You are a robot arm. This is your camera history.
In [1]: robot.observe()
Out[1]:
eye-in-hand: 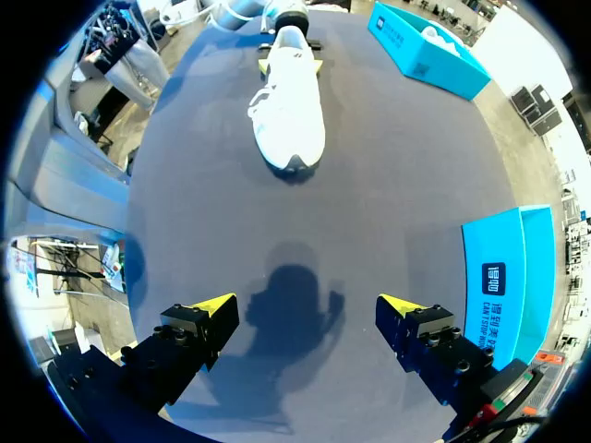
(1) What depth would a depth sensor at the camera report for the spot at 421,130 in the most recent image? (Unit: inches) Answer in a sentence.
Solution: The distance between the camera and the spot at 421,130 in the most recent image comes out to 12.6 in.
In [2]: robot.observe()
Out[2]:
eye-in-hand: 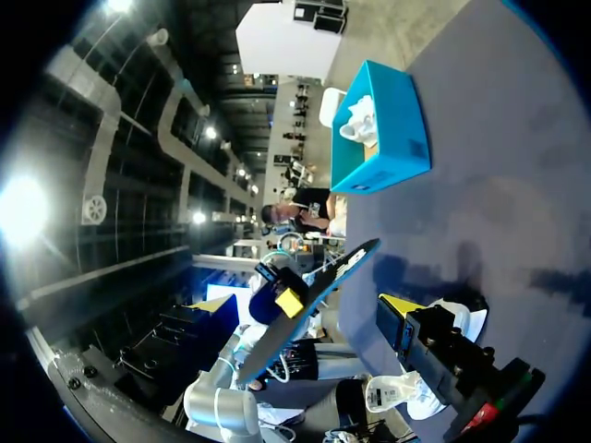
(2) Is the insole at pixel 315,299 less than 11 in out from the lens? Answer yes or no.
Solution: Yes.
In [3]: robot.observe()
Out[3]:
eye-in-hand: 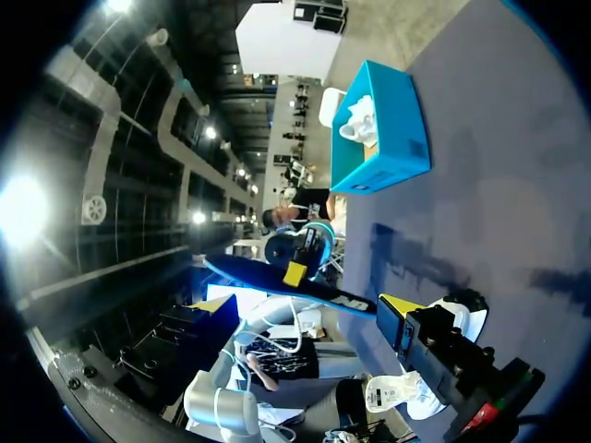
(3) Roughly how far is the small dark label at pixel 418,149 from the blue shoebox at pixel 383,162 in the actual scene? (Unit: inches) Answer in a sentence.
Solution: distance from the small dark label at pixel 418,149 to the blue shoebox at pixel 383,162 is roughly 3.7 in
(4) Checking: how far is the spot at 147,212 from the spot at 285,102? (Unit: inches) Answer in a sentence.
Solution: distance from the spot at 147,212 to the spot at 285,102 is roughly 241.9 in
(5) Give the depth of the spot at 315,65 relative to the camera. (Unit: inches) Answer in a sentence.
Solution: From the viewpoint of this photo, the spot at 315,65 is 164.1 in away.
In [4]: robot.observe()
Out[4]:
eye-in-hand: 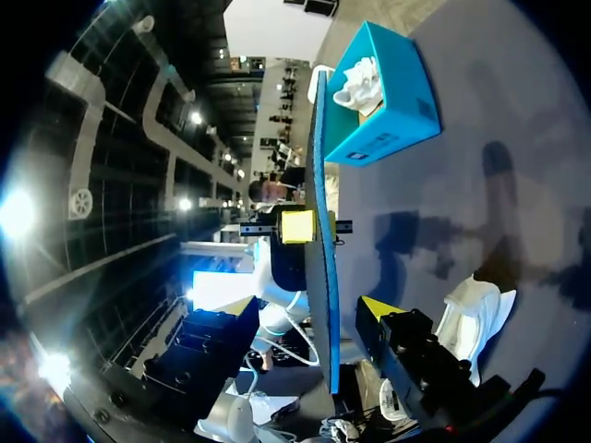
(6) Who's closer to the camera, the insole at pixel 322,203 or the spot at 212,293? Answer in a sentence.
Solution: In the depth comparison of the insole at pixel 322,203 and the spot at 212,293, the closer one is the insole at pixel 322,203.
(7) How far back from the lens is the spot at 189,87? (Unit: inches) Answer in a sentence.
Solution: The distance between the lens and the spot at 189,87 is 181.7 in.
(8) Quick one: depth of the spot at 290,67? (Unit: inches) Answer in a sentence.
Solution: The z-distance from the camera to the spot at 290,67 is 213.4 in.
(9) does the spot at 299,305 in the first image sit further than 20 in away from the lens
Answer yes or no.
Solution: No.
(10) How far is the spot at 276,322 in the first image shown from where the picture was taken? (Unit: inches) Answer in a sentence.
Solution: The scene depth at the spot at 276,322 in the first image shown is 9.6 in.
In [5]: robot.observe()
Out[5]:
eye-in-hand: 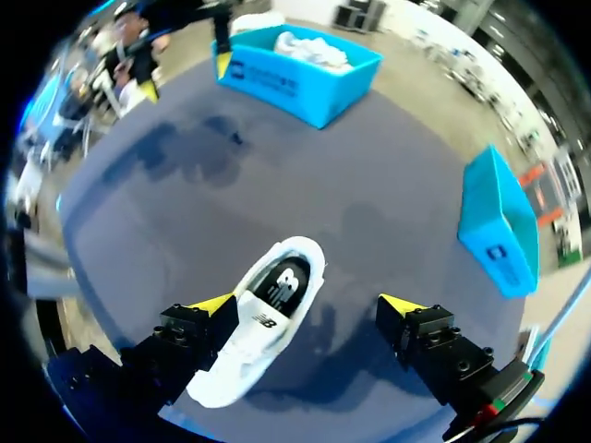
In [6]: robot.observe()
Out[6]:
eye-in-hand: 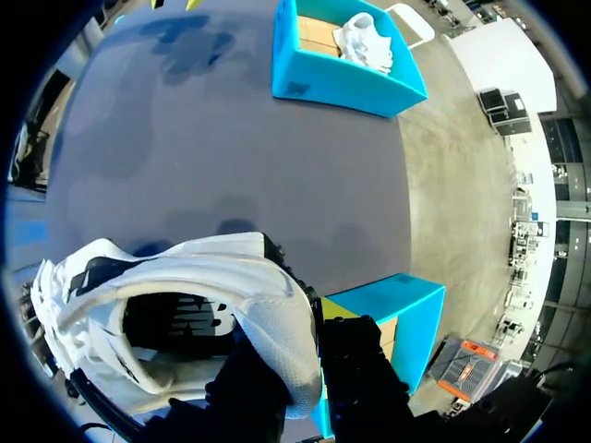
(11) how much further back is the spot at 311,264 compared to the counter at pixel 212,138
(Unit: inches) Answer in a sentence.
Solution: Behind the counter at pixel 212,138, at a greater camera distance, sits the spot at 311,264, by 3.1 in.
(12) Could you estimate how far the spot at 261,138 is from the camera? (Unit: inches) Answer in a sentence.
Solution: The estimated depth of the spot at 261,138 from the camera is 12.5 in.
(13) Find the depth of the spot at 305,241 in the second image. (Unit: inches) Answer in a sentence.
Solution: The estimated depth of the spot at 305,241 in the second image from the camera is 130.4 in.
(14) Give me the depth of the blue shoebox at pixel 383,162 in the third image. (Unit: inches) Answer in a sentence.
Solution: The distance between the camera and the blue shoebox at pixel 383,162 in the third image comes out to 14.5 in.
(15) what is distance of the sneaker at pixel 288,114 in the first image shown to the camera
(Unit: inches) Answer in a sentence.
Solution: The scene depth at the sneaker at pixel 288,114 in the first image shown is 8.7 in.
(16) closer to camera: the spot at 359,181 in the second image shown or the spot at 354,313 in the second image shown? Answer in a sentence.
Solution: Checking the spot at 359,181 in the second image shown against the spot at 354,313 in the second image shown, the one with less depth is the spot at 359,181 in the second image shown.
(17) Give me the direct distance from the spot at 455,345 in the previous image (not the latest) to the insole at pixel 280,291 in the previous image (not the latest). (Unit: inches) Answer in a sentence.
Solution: A string stretched from the spot at 455,345 in the previous image (not the latest) to the insole at pixel 280,291 in the previous image (not the latest) would measure 8.4 in.
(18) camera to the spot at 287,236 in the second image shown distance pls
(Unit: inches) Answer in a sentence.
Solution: The spot at 287,236 in the second image shown appears at a camera distance of 132.5 in.
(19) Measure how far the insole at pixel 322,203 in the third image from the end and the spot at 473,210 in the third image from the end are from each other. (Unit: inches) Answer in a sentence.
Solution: The estimated distance from the spot at 473,210 in the third image from the end to the insole at pixel 322,203 in the third image from the end is 11.4 in.
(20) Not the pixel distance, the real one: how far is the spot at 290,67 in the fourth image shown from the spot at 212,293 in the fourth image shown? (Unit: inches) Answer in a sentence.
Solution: Between the spot at 290,67 in the fourth image shown and the spot at 212,293 in the fourth image shown, the distance is 298.6 in.
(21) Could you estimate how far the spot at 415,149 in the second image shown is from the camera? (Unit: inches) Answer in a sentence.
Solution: From the lens, the spot at 415,149 in the second image shown is about 13.8 in away.
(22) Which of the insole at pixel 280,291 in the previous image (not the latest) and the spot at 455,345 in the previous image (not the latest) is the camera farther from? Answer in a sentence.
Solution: Looking at the insole at pixel 280,291 in the previous image (not the latest) and the spot at 455,345 in the previous image (not the latest), the one further back is the insole at pixel 280,291 in the previous image (not the latest).
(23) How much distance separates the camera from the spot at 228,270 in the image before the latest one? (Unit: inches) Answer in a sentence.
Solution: The spot at 228,270 in the image before the latest one is at a depth of 10.7 in.
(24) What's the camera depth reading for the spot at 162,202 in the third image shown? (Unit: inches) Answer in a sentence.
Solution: The distance between the lens and the spot at 162,202 in the third image shown is 177.5 in.
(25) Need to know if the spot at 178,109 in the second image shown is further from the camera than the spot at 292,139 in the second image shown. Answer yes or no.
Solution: No.
